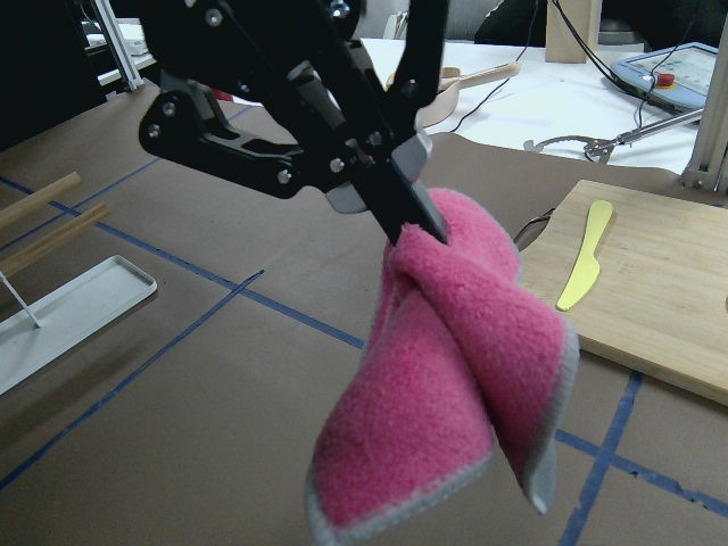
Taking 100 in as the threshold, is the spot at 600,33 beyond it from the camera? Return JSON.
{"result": false}
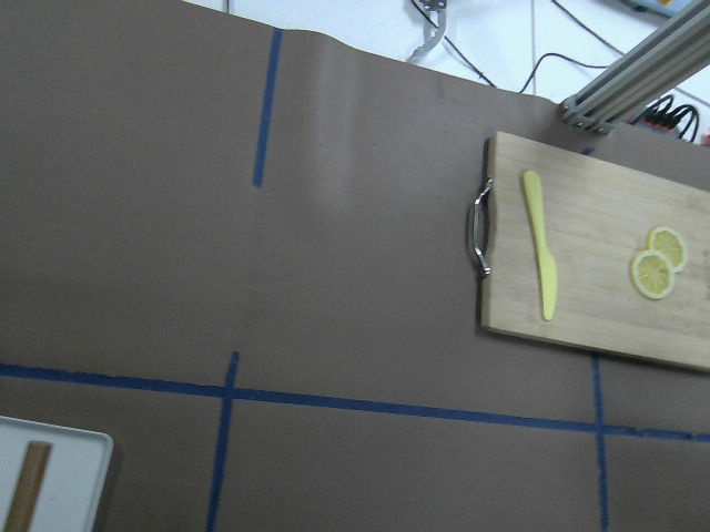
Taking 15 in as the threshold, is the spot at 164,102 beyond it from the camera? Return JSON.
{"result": true}
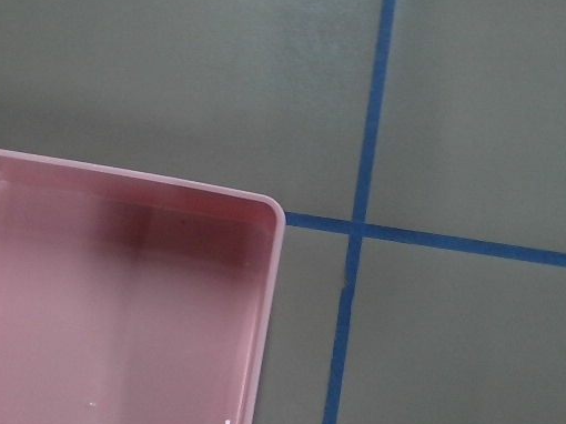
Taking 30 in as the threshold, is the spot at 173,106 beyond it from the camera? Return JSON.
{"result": false}
